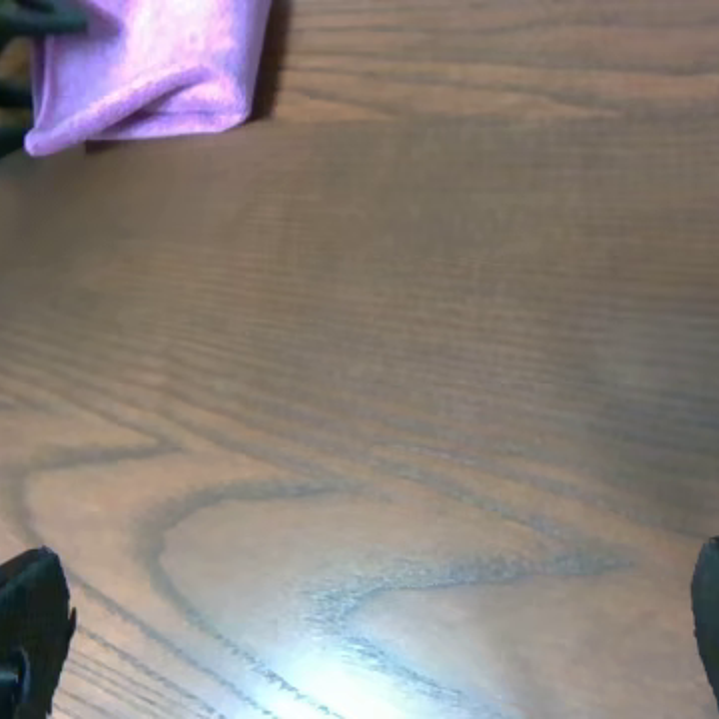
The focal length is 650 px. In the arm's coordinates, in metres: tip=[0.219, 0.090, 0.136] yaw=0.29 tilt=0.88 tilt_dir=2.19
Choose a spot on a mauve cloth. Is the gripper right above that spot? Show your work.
Mauve cloth: pixel (144, 78)
Going straight down, the gripper lands at: (527, 613)
Gap right in the image ≈ -0.168 m
Gap up in the image ≈ 0.261 m
Image right, in the arm's axes = (cos(yaw), sin(yaw)) = (cos(0.29), sin(0.29)) = (0.958, 0.286)
Image up, in the arm's axes = (-sin(yaw), cos(yaw)) = (-0.286, 0.958)
Move = gap right × image right + gap up × image up = -0.168 × (0.958, 0.286) + 0.261 × (-0.286, 0.958) = (-0.236, 0.202) m
Target = tip + move = (0.219, 0.090) + (-0.236, 0.202) = (-0.017, 0.292) m
Length of the move = √((-0.236)² + 0.202²) = 0.311 m
Lined up (within 0.02 m)? 0.311 ≥ 0.02, so no
